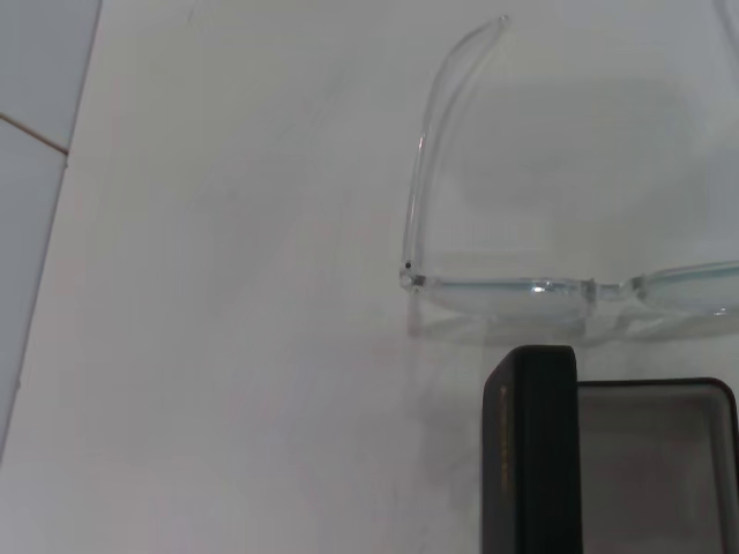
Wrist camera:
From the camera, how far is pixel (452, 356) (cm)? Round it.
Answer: 29 cm
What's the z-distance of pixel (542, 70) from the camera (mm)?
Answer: 305 mm
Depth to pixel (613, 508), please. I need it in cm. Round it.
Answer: 25 cm
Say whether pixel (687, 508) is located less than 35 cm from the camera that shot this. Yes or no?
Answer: yes
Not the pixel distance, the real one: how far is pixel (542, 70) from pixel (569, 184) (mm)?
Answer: 56 mm
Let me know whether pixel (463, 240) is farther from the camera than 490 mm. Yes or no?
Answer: no
